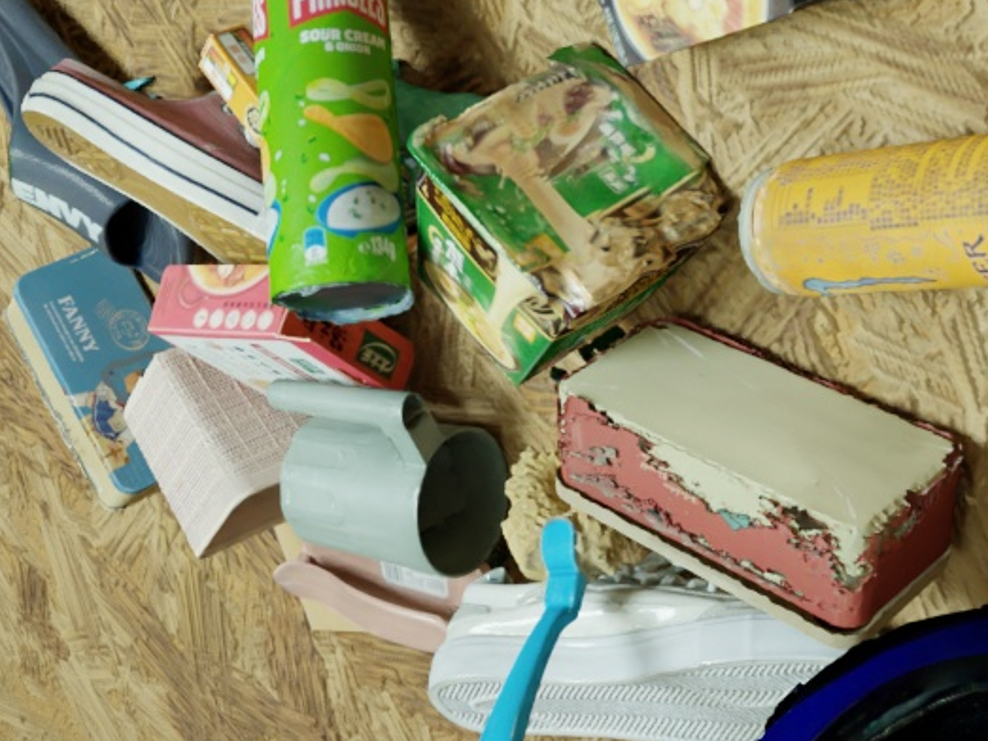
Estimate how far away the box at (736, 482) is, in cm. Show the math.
Edges: (558, 383), (944, 562)
True size across the line of sight ≈ 18.7 cm
Size in pixels = √((944 − 558)² + (562 − 383)²) = 425 px
Focal length ≈ 1730 px
Distance = focal length × true size / size in pixels = 1730 × 18.7 / 425 = 76.1 cm
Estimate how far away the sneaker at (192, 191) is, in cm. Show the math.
Edges: (47, 70), (409, 306)
True size across the line of sight ≈ 24.6 cm
Size in pixels = √((409 − 47)² + (306 − 70)²) = 432 px
Distance = focal length × true size / size in pixels = 1730 × 24.6 / 432 = 98.5 cm
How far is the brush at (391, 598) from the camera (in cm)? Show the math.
Edges: (273, 579), (459, 607)
True size across the line of sight ≈ 11.0 cm
Size in pixels = √((459 − 273)² + (607 − 579)²) = 188 px
Distance = focal length × true size / size in pixels = 1730 × 11.0 / 188 = 101.2 cm
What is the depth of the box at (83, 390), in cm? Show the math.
Edges: (48, 263), (154, 485)
True size across the line of sight ≈ 16.8 cm
Size in pixels = √((154 − 48)² + (485 − 263)²) = 246 px
Distance = focal length × true size / size in pixels = 1730 × 16.8 / 246 = 118.1 cm
